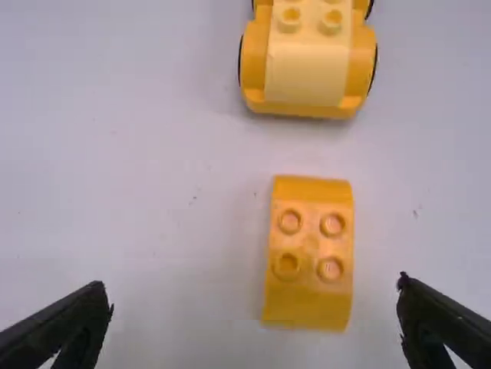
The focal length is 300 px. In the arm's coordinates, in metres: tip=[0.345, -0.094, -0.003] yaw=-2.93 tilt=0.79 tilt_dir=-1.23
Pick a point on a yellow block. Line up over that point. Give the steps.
Yellow block: at (311, 244)
Where the gripper would land: (260, 295)
Offset right in the image ≈ 0.020 m
Offset up in the image ≈ 0.017 m
Image right, in the arm's axes = (cos(yaw), sin(yaw)) = (cos(-2.93), sin(-2.93)) = (-0.978, -0.210)
Image up, in the arm's axes = (-sin(yaw), cos(yaw)) = (0.210, -0.978)
Move = offset right * image right + offset up * image up = 0.020 * (-0.978, -0.210) + 0.017 * (0.210, -0.978) = (-0.016, -0.021) m
New position = tip + move = (0.345, -0.094) + (-0.016, -0.021) = (0.329, -0.115) m
Length of the move = sqrt((-0.016)^2 + (-0.021)^2) = 0.026 m
Lined up already (within 0.02 m)? 0.026 >= 0.02, so no
